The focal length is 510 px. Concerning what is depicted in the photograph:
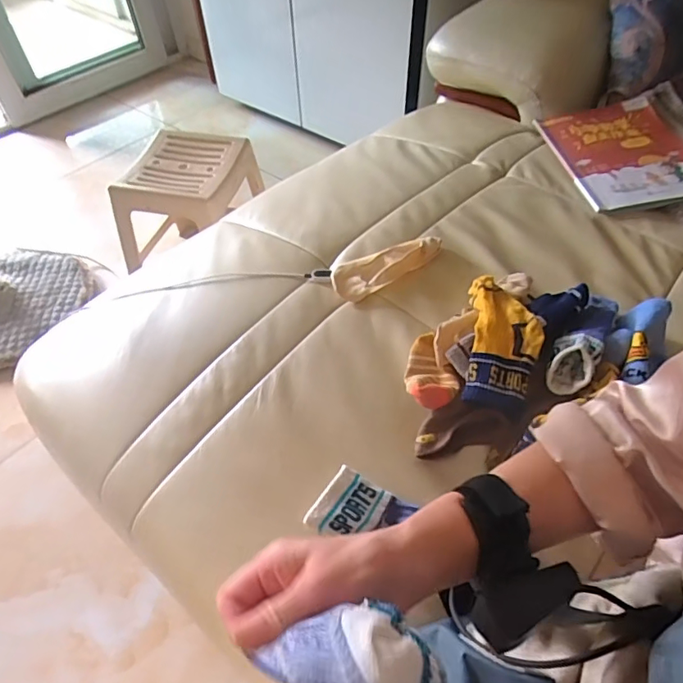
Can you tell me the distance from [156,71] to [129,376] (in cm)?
162.8

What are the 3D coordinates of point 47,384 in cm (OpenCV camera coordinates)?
(-36.0, 5.2, 64.1)

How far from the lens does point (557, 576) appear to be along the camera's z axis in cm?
32.3

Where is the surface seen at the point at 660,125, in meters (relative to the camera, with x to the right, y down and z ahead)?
(0.544, -0.368, 0.839)

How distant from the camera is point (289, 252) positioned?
2.346ft

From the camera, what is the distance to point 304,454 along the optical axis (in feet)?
1.784

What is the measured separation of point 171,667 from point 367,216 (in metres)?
0.738

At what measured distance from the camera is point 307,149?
1.613 metres

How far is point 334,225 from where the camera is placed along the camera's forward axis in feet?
2.452

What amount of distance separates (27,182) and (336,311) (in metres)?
1.251

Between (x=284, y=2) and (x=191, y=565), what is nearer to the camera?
(x=191, y=565)

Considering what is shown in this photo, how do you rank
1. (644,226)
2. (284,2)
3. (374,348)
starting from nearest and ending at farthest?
(374,348) → (644,226) → (284,2)

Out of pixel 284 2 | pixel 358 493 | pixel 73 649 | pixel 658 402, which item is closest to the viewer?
pixel 658 402

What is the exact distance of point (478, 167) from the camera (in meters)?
0.837

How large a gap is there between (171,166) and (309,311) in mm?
628

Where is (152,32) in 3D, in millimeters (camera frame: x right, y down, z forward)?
(-672, -1101, 1817)

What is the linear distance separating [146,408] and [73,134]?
153.9cm

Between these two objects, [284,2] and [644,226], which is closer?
[644,226]

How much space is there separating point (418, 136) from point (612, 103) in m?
0.358

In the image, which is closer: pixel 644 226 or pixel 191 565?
pixel 191 565

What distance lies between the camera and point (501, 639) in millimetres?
303

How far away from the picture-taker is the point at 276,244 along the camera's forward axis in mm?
732

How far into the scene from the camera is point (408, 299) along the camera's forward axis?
0.646 metres
